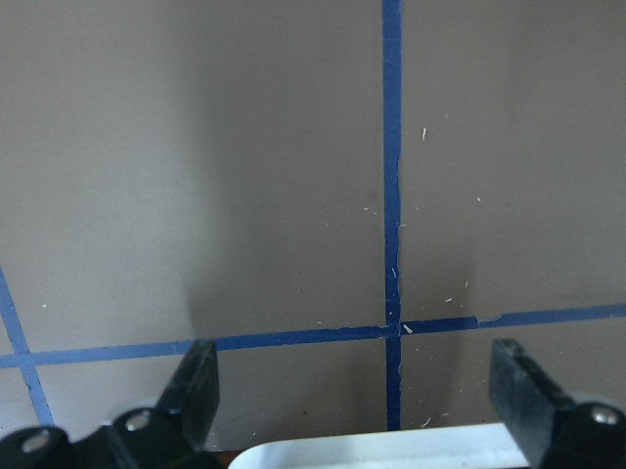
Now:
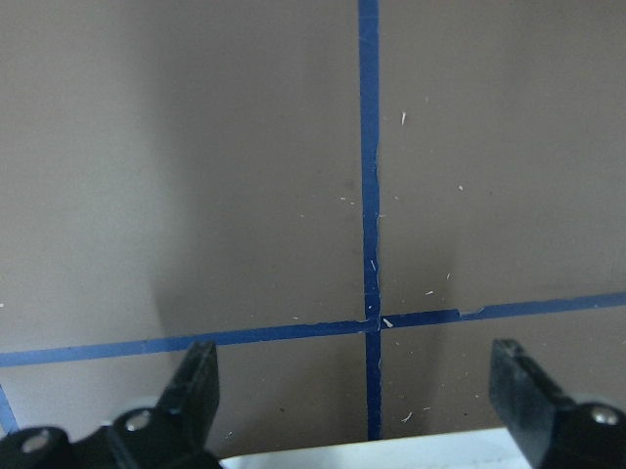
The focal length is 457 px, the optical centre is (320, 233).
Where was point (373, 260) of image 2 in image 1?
[394, 268]
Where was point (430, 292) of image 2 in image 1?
[449, 299]
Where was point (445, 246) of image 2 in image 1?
[463, 255]
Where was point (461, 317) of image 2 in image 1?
[479, 324]
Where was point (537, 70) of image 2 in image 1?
[552, 89]
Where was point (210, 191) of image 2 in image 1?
[242, 200]
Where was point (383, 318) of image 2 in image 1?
[404, 324]
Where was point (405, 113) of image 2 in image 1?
[426, 129]
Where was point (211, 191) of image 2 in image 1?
[243, 201]
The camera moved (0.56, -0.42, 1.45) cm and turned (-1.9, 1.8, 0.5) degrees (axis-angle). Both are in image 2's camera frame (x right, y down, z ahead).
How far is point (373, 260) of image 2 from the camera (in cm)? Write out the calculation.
Match in image 1: (394, 268)
Lens distortion: small
Corrected for the turn = (394, 268) rotated by (1.9, -1.8, -0.5) degrees = (379, 252)
Parallax in y = 252 − 260 = -8 px, too small to triangulate
Depth by eye ≈ 26.9 cm
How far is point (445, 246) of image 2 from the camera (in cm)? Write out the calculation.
Match in image 1: (463, 255)
Lens distortion: small
Corrected for the turn = (463, 255) rotated by (1.9, -1.8, -0.5) degrees = (447, 239)
Parallax in y = 239 − 246 = -7 px, too small to triangulate
Depth by eye ≈ 26.9 cm
